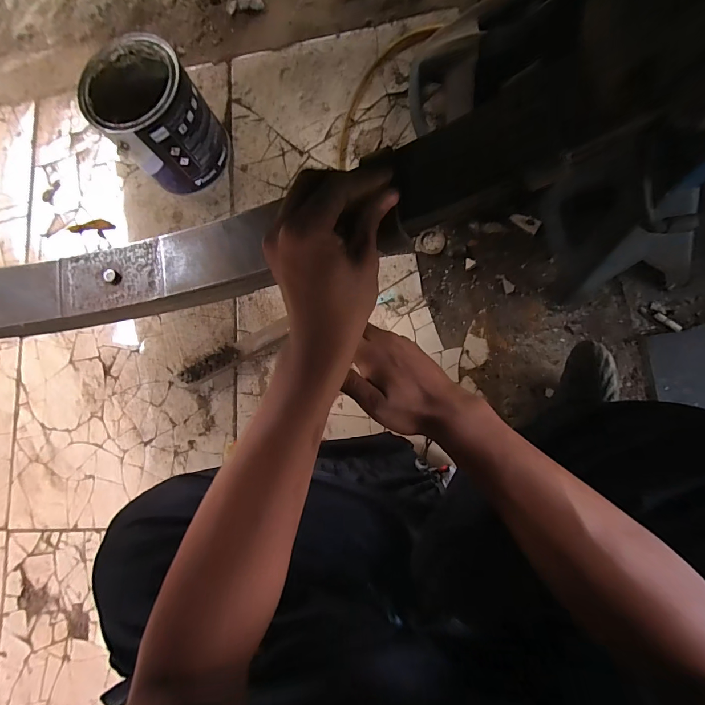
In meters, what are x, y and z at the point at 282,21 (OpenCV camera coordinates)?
(-0.118, -0.555, 0.626)

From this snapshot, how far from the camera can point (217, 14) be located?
2.116 ft

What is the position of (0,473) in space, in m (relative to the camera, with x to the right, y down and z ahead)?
(-0.562, 0.194, 0.596)

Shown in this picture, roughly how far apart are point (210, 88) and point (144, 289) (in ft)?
1.59

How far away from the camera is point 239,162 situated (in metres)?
0.62

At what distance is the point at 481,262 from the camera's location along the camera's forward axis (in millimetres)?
569

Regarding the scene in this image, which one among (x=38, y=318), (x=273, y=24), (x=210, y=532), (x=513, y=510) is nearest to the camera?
(x=210, y=532)

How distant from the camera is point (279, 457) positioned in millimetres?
258

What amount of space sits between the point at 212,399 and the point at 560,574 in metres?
0.49

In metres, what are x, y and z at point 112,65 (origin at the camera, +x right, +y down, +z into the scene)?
(-0.323, -0.386, 0.503)

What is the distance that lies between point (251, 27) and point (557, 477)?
0.81 metres

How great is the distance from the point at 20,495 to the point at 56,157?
572mm

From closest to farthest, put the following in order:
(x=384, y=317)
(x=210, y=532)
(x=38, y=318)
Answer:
(x=210, y=532) → (x=38, y=318) → (x=384, y=317)

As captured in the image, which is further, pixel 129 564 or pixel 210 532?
pixel 129 564

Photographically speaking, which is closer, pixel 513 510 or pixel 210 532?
pixel 210 532

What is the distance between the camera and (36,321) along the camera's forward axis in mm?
337

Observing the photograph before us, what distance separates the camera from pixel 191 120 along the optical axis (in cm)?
51.7

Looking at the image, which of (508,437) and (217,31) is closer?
(508,437)

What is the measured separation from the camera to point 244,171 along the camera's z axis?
616mm

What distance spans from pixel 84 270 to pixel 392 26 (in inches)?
23.59

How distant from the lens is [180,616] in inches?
9.41

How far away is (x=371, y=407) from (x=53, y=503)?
1.889ft

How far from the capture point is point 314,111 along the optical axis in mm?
605
